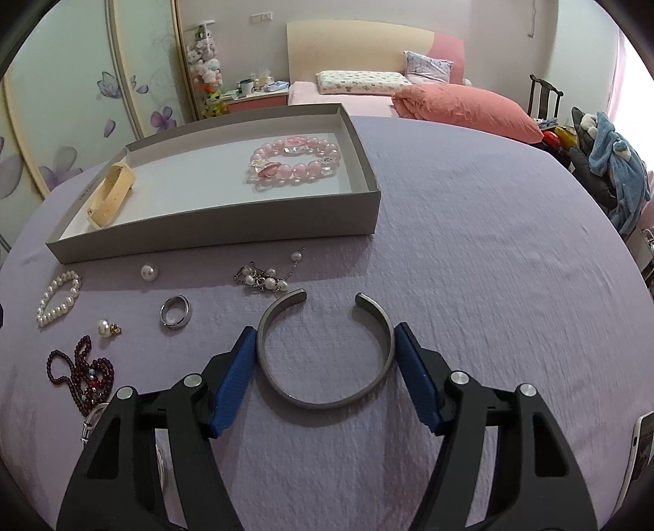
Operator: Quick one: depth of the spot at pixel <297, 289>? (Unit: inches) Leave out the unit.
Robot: 5.7
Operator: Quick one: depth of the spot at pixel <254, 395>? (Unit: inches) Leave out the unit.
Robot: 4.2
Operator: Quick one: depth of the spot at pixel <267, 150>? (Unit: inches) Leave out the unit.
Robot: 9.2
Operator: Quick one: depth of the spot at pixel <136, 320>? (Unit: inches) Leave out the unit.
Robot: 5.1
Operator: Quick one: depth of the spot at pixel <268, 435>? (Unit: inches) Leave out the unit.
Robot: 3.7
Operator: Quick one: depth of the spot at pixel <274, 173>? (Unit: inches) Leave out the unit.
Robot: 8.1
